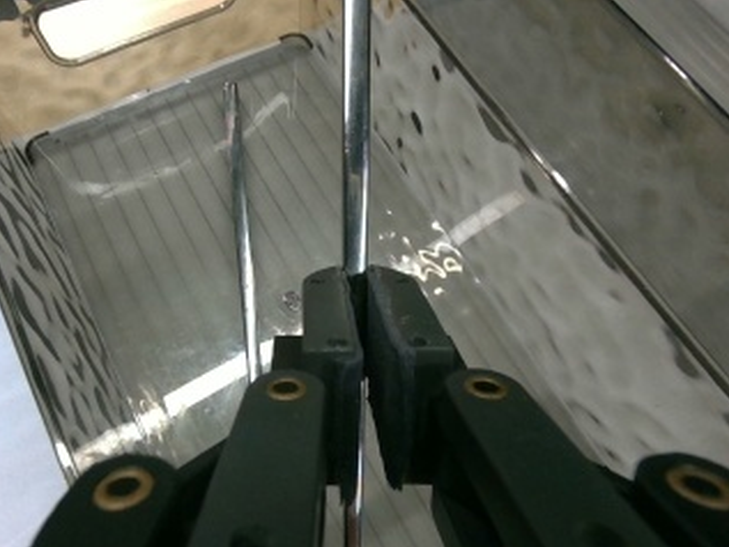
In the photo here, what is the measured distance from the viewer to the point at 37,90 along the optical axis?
0.663 ft

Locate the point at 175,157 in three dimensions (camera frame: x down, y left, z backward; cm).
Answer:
(-5.4, 8.7, -22.3)

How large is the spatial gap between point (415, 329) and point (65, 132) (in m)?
0.217

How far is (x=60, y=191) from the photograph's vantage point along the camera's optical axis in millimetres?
210

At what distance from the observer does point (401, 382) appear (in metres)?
0.076

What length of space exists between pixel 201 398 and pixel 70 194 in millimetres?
111

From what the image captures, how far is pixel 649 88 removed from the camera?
0.603 feet

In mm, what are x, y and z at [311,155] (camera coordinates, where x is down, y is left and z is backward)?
(-55, 25, -231)

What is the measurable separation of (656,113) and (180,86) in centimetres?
20.3

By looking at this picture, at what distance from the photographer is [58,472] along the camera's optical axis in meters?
0.169

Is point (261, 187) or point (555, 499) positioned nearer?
point (555, 499)

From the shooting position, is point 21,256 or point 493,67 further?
point 493,67

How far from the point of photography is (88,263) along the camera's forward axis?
0.200 m

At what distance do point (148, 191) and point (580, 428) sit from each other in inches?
8.05

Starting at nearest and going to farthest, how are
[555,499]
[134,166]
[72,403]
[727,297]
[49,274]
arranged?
1. [555,499]
2. [72,403]
3. [49,274]
4. [727,297]
5. [134,166]

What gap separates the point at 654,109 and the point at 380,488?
0.548 feet

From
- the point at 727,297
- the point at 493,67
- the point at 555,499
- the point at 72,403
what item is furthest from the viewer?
the point at 493,67

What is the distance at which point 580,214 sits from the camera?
15.3 cm

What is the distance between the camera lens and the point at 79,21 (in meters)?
0.187

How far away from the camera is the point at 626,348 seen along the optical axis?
0.160 meters

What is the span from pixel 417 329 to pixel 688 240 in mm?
164

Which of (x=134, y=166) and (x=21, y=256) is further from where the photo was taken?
(x=134, y=166)

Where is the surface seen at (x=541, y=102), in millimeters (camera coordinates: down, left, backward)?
(-76, -78, -229)
